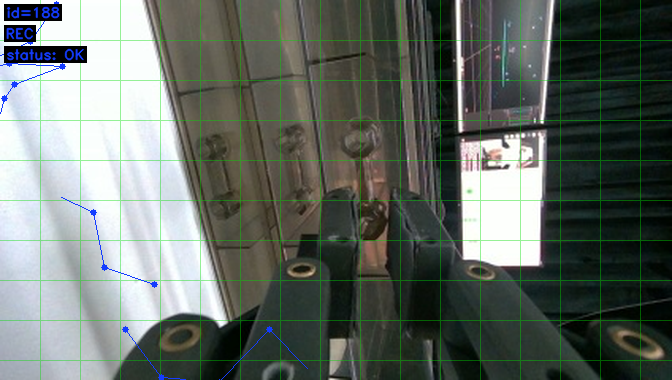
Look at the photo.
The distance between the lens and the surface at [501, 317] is 5.6 cm.
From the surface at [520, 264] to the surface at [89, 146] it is 162.6 cm.
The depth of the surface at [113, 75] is 11.9 cm.
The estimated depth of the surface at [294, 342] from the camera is 5.0 cm.
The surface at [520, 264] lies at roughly 144.8 cm from the camera.
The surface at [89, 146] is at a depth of 10.9 cm.
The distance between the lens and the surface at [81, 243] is 10.5 cm.
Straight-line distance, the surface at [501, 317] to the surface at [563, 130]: 192.2 cm.
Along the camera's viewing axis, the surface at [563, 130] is 163.1 cm out.
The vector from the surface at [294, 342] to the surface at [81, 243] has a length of 9.1 cm.
